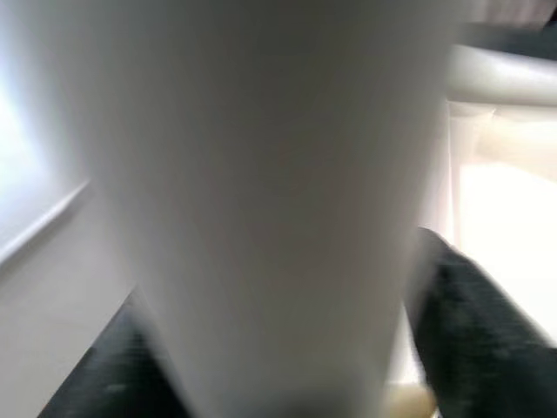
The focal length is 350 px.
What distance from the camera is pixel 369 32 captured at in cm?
6.3

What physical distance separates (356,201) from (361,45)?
0.03 meters

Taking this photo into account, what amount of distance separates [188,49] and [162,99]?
0.034 ft

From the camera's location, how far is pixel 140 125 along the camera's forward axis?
0.07 metres

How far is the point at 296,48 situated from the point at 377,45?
0.02m

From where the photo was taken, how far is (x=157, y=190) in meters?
0.07

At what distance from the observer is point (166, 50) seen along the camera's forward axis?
0.06 metres

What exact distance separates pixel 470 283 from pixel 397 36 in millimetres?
53

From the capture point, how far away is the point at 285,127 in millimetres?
65

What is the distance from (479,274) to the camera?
0.08 m

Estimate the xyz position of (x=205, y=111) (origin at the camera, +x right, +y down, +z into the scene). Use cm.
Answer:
(-1.4, -1.8, 6.6)

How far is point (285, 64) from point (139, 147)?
0.03 metres

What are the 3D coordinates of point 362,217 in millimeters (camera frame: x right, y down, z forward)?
(17, 2, 73)

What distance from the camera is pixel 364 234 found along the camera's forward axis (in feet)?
0.24

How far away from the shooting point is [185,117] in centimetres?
6.7

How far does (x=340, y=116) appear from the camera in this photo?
0.07m

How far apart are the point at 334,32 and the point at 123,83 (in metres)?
0.04

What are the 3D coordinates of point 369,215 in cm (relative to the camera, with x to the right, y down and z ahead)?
(1.9, 0.2, 7.3)
